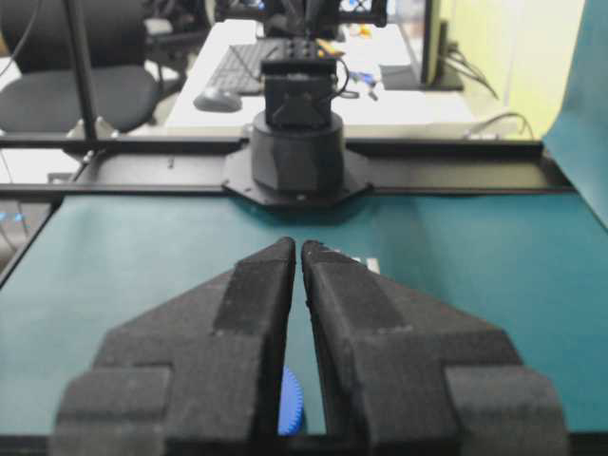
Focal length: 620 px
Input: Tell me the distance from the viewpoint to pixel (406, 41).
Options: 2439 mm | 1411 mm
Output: 1411 mm
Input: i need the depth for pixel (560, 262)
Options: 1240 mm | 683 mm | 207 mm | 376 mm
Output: 683 mm
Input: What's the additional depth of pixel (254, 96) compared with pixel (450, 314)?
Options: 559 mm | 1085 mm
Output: 1085 mm
